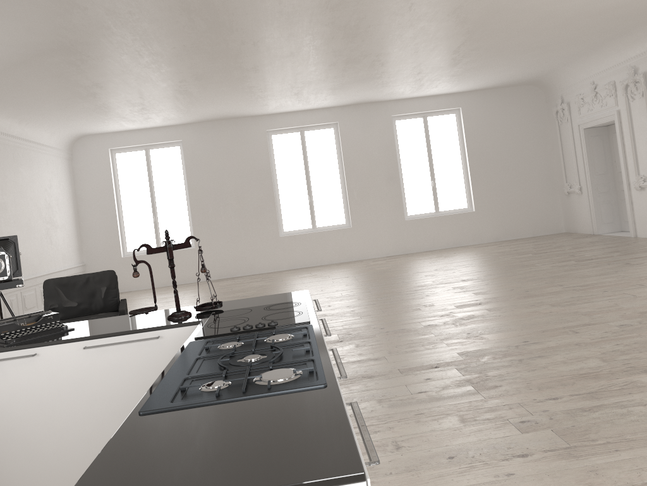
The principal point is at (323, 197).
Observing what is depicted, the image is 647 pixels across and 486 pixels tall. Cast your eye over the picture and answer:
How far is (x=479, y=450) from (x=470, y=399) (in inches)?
29.3

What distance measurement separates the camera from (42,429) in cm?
280

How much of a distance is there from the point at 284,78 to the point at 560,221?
8.24 m

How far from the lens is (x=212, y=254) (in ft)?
44.3

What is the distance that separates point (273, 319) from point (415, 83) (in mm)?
10265

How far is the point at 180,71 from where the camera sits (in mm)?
8854

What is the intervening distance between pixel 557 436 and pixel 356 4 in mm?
5407

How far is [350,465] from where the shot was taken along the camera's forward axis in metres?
1.06

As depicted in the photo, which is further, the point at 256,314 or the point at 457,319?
the point at 457,319

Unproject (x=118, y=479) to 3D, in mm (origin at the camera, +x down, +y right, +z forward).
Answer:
(568, -414, 1127)

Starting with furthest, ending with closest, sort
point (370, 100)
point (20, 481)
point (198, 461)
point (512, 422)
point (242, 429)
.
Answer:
point (370, 100) > point (512, 422) > point (20, 481) > point (242, 429) > point (198, 461)

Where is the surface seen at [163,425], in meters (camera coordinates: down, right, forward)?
(0.57, -0.40, 1.41)

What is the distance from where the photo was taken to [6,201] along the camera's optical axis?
9954 mm

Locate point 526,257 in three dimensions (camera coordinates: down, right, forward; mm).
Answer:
(1093, 3758, 10364)

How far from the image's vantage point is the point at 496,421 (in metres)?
3.29

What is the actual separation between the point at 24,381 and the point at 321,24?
5.88 metres

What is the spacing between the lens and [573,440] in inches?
116

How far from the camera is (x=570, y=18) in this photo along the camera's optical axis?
871 cm

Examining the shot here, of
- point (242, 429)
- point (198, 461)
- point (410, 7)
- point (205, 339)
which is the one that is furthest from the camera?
point (410, 7)

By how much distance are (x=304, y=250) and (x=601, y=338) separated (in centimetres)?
942

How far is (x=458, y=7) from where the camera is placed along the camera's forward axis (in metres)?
7.52

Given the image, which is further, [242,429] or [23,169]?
[23,169]

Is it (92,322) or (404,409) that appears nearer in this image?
(92,322)
